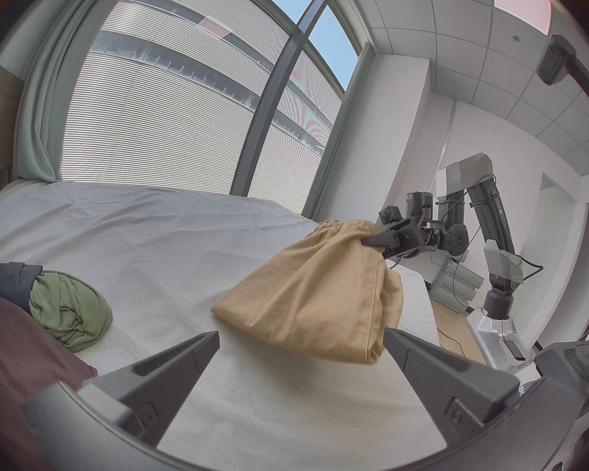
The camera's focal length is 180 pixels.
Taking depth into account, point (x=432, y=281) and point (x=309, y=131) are 262.9 cm apart.
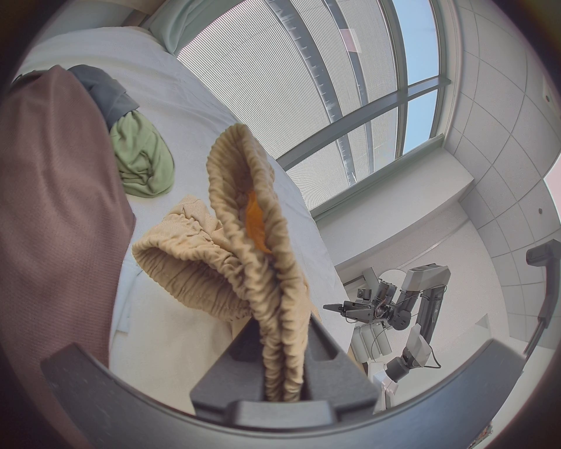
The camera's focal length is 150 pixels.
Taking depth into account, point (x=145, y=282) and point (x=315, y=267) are 63.8 cm apart.
